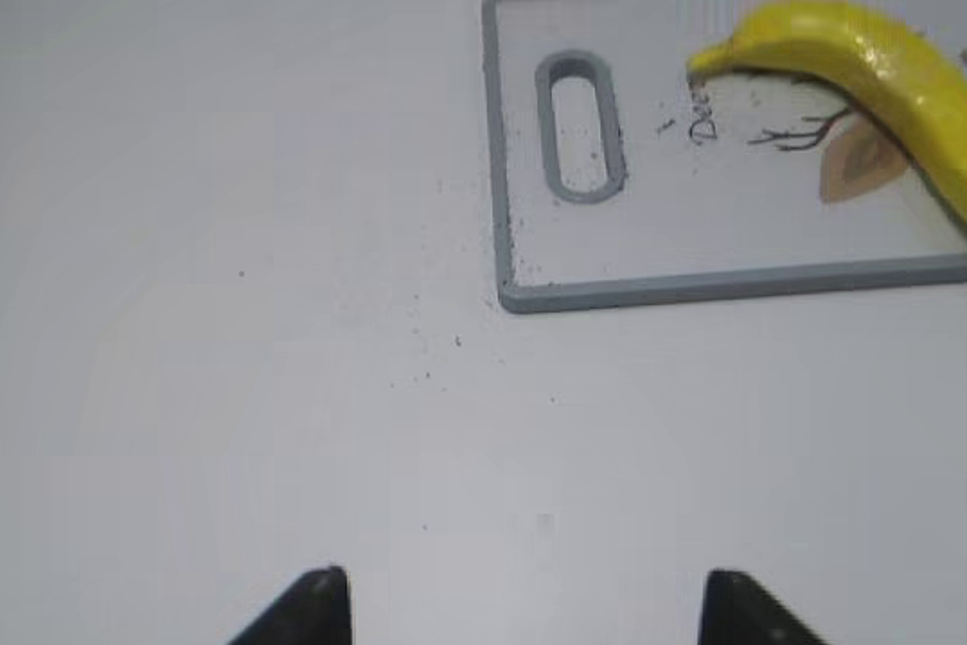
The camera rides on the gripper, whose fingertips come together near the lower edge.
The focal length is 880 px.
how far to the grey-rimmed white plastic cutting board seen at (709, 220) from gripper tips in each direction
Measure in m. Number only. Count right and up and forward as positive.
(0.095, 0.004, 0.338)
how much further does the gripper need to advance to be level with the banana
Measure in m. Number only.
0.378
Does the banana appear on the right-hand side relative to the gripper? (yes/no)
Yes.
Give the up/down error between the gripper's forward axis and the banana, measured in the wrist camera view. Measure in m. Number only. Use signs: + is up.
0.085
